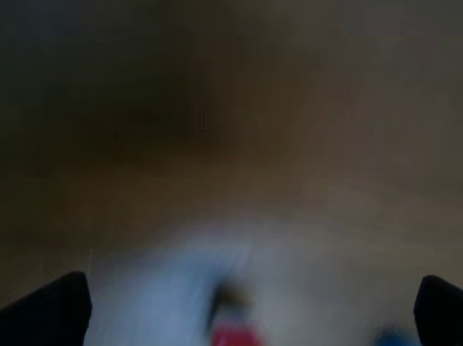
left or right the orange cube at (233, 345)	left
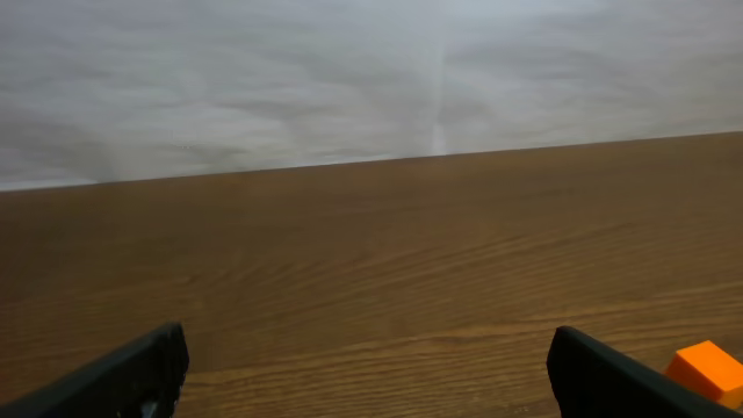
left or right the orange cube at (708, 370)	right
